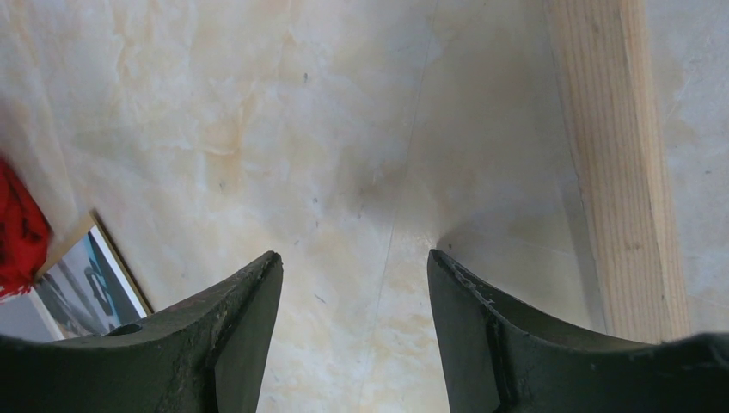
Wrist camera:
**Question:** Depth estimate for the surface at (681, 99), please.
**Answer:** 3.8 inches.

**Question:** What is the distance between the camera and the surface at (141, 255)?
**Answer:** 11.6 inches.

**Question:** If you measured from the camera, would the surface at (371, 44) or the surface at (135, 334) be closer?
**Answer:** The surface at (135, 334).

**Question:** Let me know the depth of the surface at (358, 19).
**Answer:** 5.3 inches.

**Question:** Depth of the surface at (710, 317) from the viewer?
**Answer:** 4.3 inches.

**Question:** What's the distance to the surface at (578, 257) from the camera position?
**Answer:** 4.8 inches.

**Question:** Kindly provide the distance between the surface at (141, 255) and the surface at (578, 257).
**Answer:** 11.9 inches.

